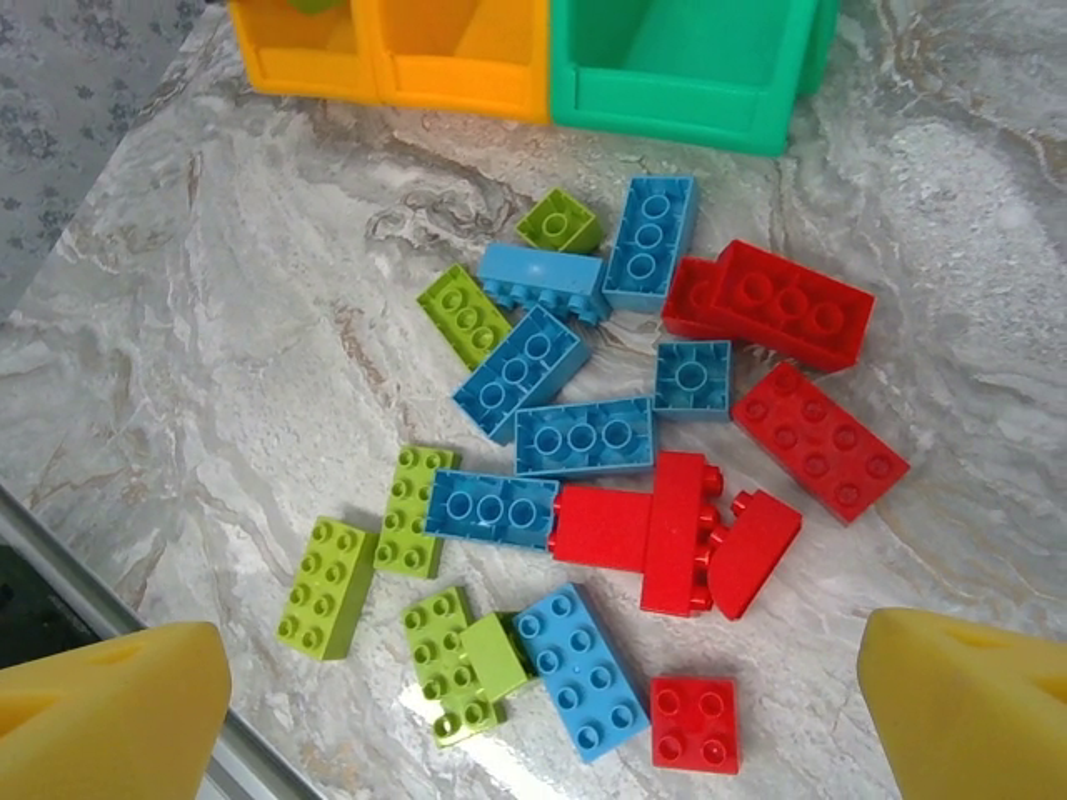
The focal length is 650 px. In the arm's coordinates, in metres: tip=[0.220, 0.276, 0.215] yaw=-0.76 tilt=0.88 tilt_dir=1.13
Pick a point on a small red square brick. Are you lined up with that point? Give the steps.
Small red square brick: pixel (696, 722)
Where the gripper would land if lowered straight down: (720, 651)
Offset right in the picture ≈ -0.010 m
Offset up in the picture ≈ -0.025 m
Picture right, in the arm's axes = (cos(yaw), sin(yaw)) = (cos(-0.76), sin(-0.76)) = (0.725, -0.689)
Picture up, in the arm's axes = (-sin(yaw), cos(yaw)) = (0.689, 0.725)
Move = offset right × picture right + offset up × picture up = -0.010 × (0.725, -0.689) + (-0.025) × (0.689, 0.725) = (-0.024, -0.011) m
Goal = tip + move = (0.220, 0.276) + (-0.024, -0.011) = (0.196, 0.265) m
Length of the move = √((-0.024)² + (-0.011)²) = 0.026 m
Lined up (within 0.02 m)? 0.026 ≥ 0.02, so no
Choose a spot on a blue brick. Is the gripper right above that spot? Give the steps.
Blue brick: pixel (576, 669)
Where the gripper would land if lowered straight down: (720, 651)
Offset right in the picture ≈ -0.056 m
Offset up in the picture ≈ -0.005 m
Picture right, in the arm's axes = (cos(yaw), sin(yaw)) = (cos(-0.76), sin(-0.76)) = (0.725, -0.689)
Picture up, in the arm's axes = (-sin(yaw), cos(yaw)) = (0.689, 0.725)
Move = offset right × picture right + offset up × picture up = -0.056 × (0.725, -0.689) + (-0.005) × (0.689, 0.725) = (-0.044, 0.035) m
Goal = tip + move = (0.220, 0.276) + (-0.044, 0.035) = (0.176, 0.311) m
Length of the move = √((-0.044)² + 0.035²) = 0.056 m
Lined up (within 0.02 m)? 0.056 ≥ 0.02, so no
